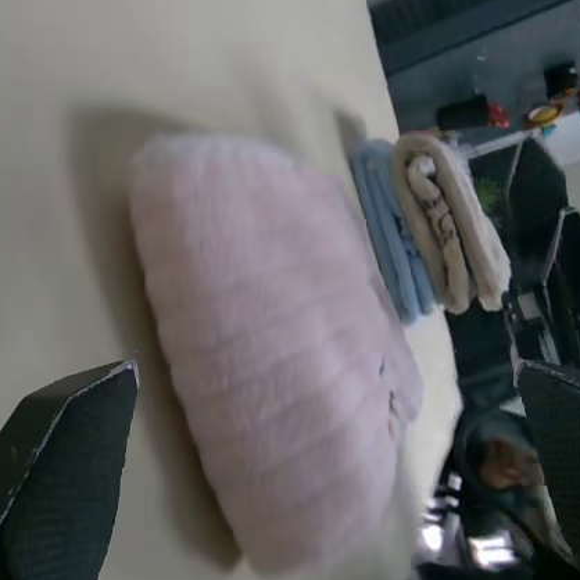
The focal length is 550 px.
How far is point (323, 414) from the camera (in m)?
0.164
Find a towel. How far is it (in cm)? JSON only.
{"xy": [265, 400], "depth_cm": 15.7}
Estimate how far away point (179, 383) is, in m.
0.154
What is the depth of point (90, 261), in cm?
13.8
